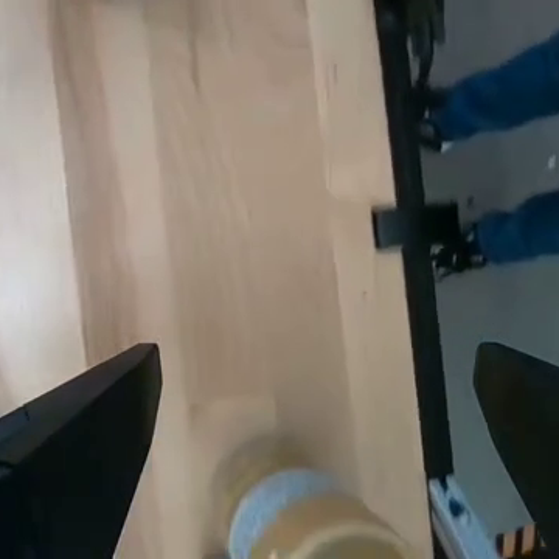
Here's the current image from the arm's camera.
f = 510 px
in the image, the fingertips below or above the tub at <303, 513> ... above
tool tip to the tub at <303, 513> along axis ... 4.9 cm
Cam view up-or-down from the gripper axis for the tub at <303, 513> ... down
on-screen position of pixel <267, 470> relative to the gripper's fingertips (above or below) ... below
